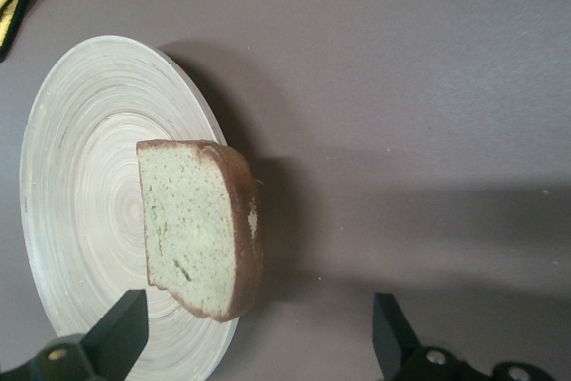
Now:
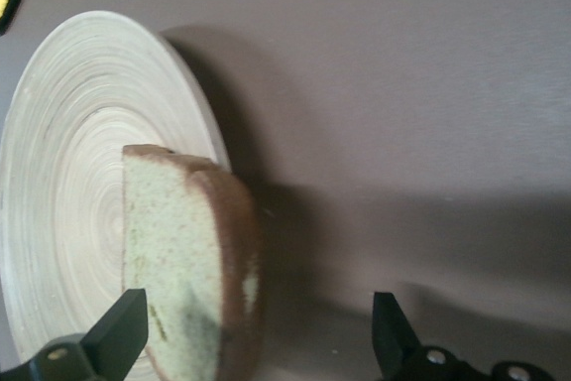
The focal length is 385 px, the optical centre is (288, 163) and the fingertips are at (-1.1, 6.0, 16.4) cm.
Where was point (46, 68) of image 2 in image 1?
[58, 87]
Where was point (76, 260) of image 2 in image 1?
[99, 247]
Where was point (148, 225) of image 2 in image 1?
[167, 198]
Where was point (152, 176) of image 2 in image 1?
[167, 158]
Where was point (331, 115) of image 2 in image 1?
[299, 100]
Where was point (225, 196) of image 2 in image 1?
[228, 160]
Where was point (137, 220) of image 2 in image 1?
[156, 198]
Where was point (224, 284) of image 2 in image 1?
[235, 219]
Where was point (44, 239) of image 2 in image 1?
[67, 234]
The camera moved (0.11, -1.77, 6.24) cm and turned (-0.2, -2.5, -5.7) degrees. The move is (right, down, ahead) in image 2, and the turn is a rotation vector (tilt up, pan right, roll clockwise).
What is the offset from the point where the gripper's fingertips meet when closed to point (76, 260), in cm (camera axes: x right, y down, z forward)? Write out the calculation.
In image 1: (99, 247)
Lens distortion: small
With the camera's turn undone = (99, 247) rotated by (0.2, 2.5, 5.7) degrees = (112, 226)
Shift in x = 112 − 76 = 36 px
Pixels from centre = 112 − 288 = -176 px
Depth = (focal length × move right − pixels from centre × move ahead) / shift = (385 × 0.11 − (-176) × 6.24) / 36 = (42.35 − (-1098.24)) / 36 = 1140.59 / 36 = 31.7 cm
Right of the camera ≈ -17.7 cm
Down from the camera ≈ 8.1 cm
From the fingertips = (right, down, depth) − fingertips = (-17.7, 8.1, 31.7) − (-1.1, 6.0, 16.4) = (-16.6, 2.1, 15.3) cm
Between the fingers? no
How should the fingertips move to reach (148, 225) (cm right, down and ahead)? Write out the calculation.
In image 1: (167, 198)
Lens distortion: small
With the camera's turn undone = (167, 198) rotated by (0.2, 2.5, 5.7) degrees = (182, 185)
Shift in y = 185 − 225 = -40 px
Pixels from centre = 185 − 163 = 22 px
Depth = (focal length × move down − pixels from centre × move ahead) / shift = (385 × (-1.77) − 22 × 6.24) / (-40) = (-681.45 − 137.28) / (-40) = -818.73 / (-40) = 20.5 cm
Right of the camera = (x − centre x) × depth / focal length = (148 − 288) × 20.5 / 385 = -7.5 cm
Down from the camera = (y − centre y) × depth / focal length = (225 − 163) × 20.5 / 385 = 3.3 cm
From the fingertips = (right, down, depth) − fingertips = (-7.5, 3.3, 20.5) − (-1.1, 6.0, 16.4) = (-6.4, -2.7, 4.1) cm
Between the fingers? no
